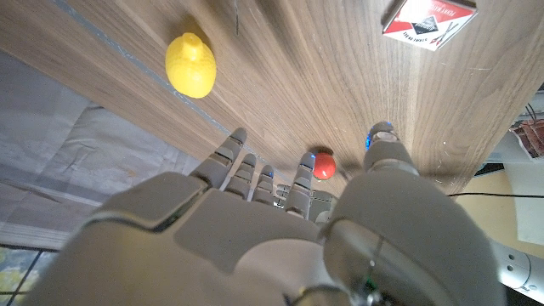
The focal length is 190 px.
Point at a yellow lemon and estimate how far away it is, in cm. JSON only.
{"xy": [191, 69], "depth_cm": 21.8}
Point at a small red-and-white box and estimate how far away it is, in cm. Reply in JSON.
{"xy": [426, 21], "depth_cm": 16.1}
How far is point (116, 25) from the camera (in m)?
0.244
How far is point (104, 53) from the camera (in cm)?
29.5
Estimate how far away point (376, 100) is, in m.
0.266
